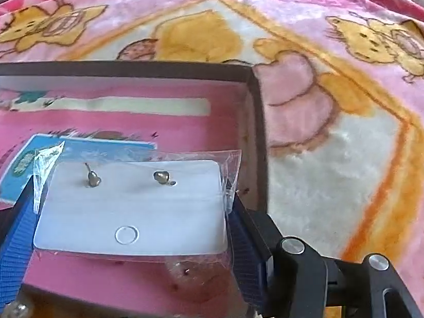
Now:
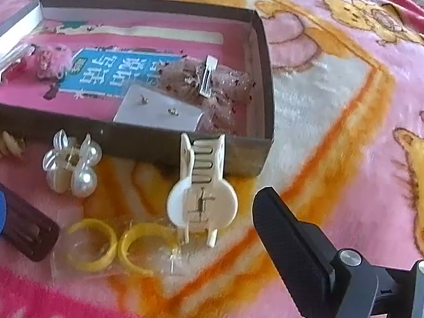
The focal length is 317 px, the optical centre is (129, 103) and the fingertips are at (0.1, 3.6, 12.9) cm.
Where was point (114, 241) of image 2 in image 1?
out of view
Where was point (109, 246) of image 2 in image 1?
out of view
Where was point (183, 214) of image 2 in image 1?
out of view
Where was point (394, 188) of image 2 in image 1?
out of view
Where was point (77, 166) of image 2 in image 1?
out of view
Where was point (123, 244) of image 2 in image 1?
out of view
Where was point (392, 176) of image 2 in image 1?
[423, 302]
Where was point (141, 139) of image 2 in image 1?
[77, 305]
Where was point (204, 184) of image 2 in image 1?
out of view
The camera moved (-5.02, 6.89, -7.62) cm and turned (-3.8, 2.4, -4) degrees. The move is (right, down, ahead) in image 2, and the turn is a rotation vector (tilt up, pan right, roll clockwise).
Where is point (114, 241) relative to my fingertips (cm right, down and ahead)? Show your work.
Match in image 1: out of view, so can't triangulate
Estimated depth ≈ 18.7 cm
Right of the camera ≈ -0.9 cm
Down from the camera ≈ 8.7 cm
From the fingertips = (right, down, depth) − fingertips = (-0.9, 8.7, 18.7) − (0.1, 3.6, 12.9) = (-1.0, 5.1, 5.8) cm
Between the fingers? no
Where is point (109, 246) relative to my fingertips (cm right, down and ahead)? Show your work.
Match in image 1: out of view, so can't triangulate
Estimated depth ≈ 18.8 cm
Right of the camera ≈ -1.3 cm
Down from the camera ≈ 9.1 cm
From the fingertips = (right, down, depth) − fingertips = (-1.3, 9.1, 18.8) − (0.1, 3.6, 12.9) = (-1.4, 5.5, 5.9) cm
Between the fingers? no
